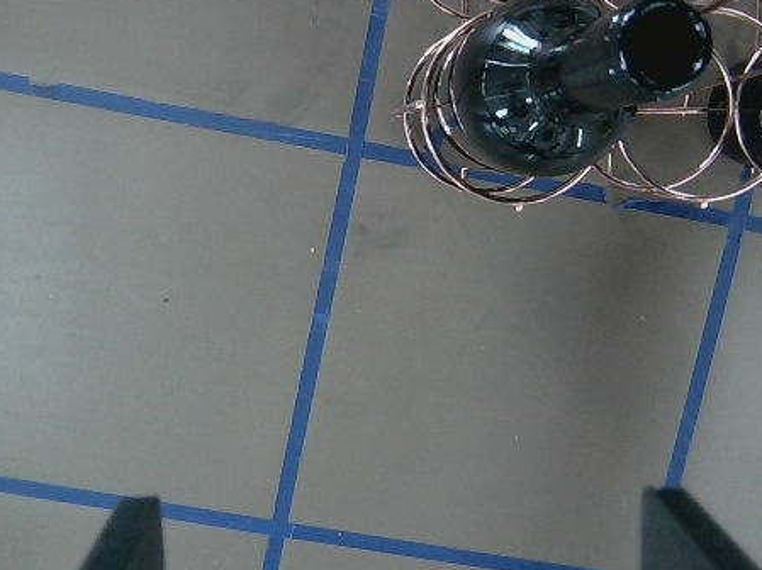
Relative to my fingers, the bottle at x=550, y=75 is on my right.
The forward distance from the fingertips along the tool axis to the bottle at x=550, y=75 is 0.12 m.
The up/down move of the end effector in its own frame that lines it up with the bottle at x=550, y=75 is 0.10 m up.
